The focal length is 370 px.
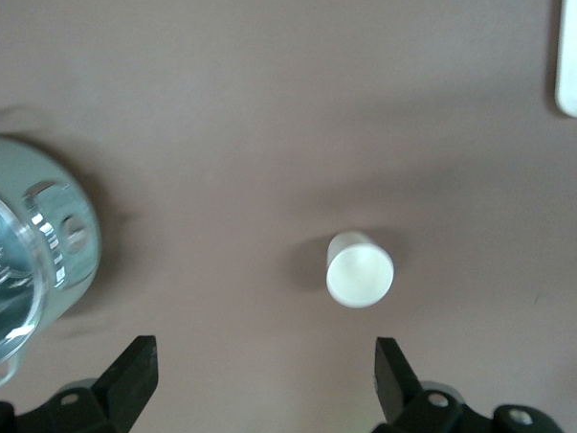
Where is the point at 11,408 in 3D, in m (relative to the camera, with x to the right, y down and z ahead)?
(-0.081, 0.056, 0.108)

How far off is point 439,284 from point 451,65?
11.48 inches

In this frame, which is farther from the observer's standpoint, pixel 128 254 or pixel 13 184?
pixel 128 254

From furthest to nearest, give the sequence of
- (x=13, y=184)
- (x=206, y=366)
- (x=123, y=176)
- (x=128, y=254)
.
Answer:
(x=206, y=366), (x=128, y=254), (x=123, y=176), (x=13, y=184)

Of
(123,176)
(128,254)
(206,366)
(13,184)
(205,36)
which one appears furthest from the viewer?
(206,366)

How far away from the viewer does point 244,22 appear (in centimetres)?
42.9

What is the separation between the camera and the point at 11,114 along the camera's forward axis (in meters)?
0.458

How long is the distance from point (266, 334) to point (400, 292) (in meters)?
0.206

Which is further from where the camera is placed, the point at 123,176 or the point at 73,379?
the point at 73,379

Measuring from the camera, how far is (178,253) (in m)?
0.512

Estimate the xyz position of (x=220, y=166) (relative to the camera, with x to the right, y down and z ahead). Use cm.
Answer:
(-8.7, -6.5, 47.8)

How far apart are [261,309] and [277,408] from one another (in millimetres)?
181

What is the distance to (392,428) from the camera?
0.292 ft

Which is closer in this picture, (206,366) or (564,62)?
(564,62)

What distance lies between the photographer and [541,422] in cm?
9.4

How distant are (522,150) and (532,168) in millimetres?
28

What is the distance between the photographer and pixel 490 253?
51.5 centimetres

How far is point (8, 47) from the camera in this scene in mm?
435

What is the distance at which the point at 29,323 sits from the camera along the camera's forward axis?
1.306ft

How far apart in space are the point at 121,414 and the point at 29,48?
48.2cm

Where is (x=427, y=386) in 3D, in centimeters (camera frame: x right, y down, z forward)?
(4.3, 5.3, 11.4)

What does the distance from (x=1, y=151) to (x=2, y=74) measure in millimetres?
113

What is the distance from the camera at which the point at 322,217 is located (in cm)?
50.0
